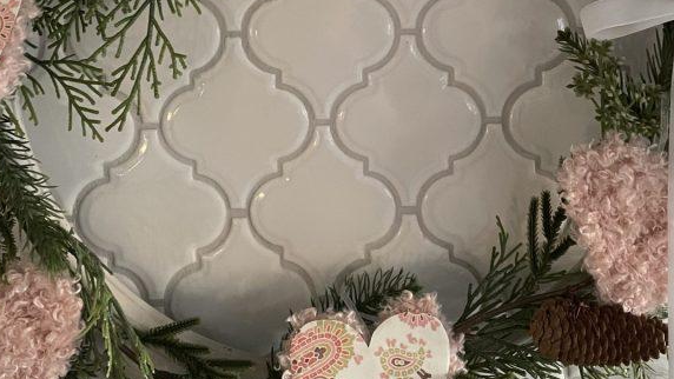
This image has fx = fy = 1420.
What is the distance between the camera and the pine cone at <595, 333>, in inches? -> 29.8 in
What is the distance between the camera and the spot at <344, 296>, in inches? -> 32.0 in
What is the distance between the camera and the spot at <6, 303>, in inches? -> 29.7 in
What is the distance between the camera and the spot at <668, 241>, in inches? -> 29.5 in
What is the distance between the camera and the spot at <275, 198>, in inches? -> 32.2 in
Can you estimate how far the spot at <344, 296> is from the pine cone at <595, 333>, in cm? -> 14.6 cm
